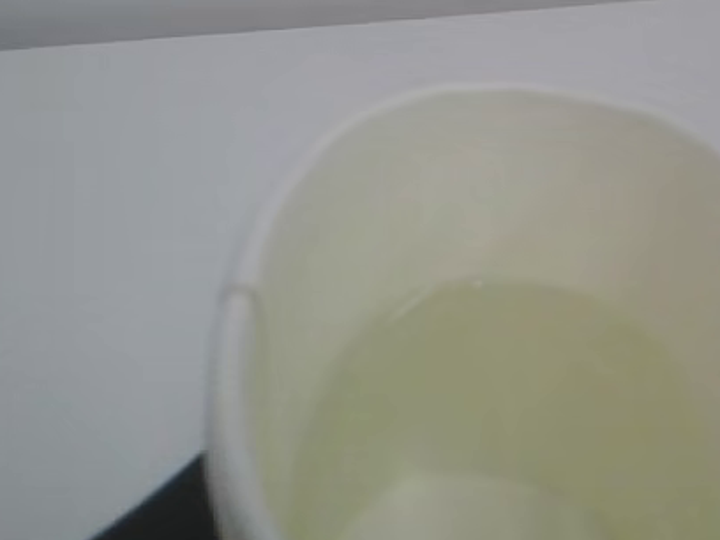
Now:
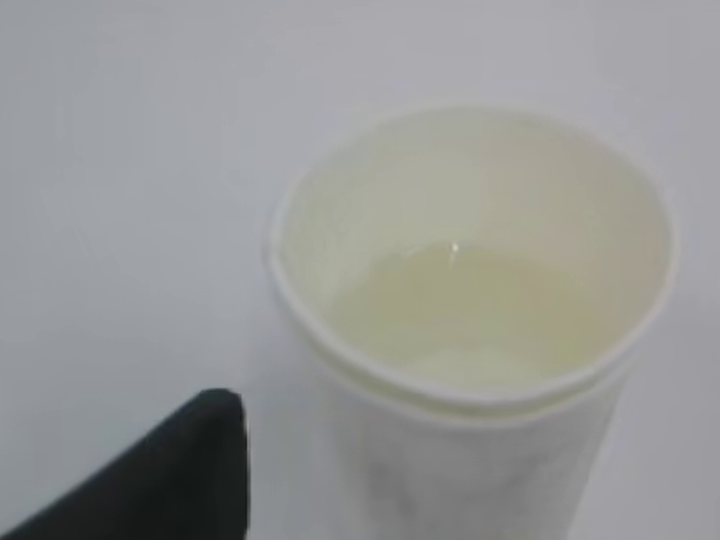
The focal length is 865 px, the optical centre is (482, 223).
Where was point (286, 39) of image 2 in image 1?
[0, 90]
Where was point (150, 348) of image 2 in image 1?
out of view
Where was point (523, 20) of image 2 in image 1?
[279, 55]
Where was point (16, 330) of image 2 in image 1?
out of view
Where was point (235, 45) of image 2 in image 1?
out of view
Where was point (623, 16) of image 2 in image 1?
[388, 47]
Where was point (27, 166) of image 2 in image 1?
out of view
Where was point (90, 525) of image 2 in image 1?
on the gripper
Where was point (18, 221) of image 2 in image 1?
out of view
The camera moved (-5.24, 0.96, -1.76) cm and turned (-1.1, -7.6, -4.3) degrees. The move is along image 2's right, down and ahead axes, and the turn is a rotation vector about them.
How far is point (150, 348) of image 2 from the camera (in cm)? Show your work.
In image 1: out of view, so can't triangulate
Depth by eye ~ 24.7 cm
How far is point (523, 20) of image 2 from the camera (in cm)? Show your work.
In image 1: (279, 55)
Lens distortion: small
With the camera's turn undone = (279, 55) rotated by (1.1, 7.6, 4.3) degrees = (410, 31)
Disparity in x = 410 - 523 = -113 px
Pixels from centre = 410 - 482 = -72 px
Depth = (focal length * move right - pixels from centre * move ahead) / disparity = (865 * (-5.24) - (-72) * (-1.76)) / (-113) = (-4532.6 - 126.72) / (-113) = -4659.32 / (-113) = 41.2 cm
